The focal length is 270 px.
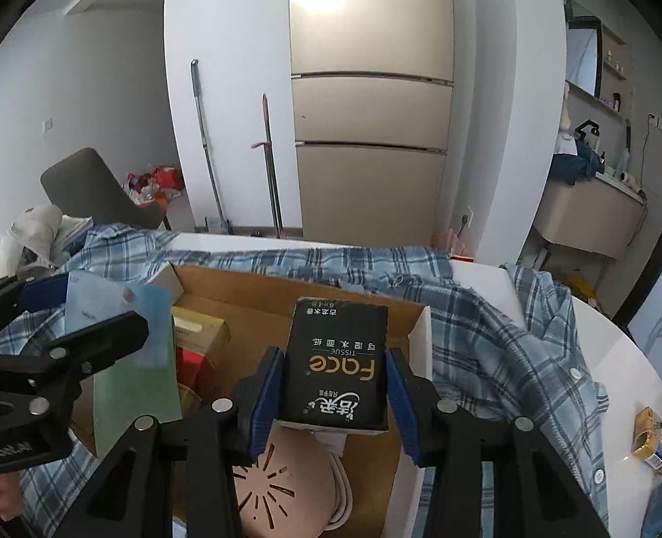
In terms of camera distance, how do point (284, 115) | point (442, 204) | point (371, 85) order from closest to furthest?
point (371, 85), point (284, 115), point (442, 204)

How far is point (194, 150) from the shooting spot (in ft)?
4.661

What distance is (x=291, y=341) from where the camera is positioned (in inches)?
4.75

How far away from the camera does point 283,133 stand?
4.364 ft

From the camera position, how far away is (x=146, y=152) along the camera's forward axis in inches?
93.66

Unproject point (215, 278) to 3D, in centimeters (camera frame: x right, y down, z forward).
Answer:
(-10.4, 0.8, 23.1)

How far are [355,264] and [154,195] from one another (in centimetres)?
257.5

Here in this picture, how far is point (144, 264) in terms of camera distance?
0.982 ft

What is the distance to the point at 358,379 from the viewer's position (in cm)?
10.7

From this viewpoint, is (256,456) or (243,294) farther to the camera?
(243,294)

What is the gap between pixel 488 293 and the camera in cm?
26.7

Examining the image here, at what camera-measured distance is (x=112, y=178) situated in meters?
0.749

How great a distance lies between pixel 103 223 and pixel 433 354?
1.050 m

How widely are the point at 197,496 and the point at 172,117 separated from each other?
6.090ft

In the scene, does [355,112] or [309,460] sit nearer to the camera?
[309,460]

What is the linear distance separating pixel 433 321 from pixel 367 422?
0.151 m

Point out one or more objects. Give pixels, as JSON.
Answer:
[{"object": "dark chair", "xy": [88, 187]}]

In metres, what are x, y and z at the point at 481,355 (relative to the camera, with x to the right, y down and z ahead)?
(0.120, 0.067, 0.185)
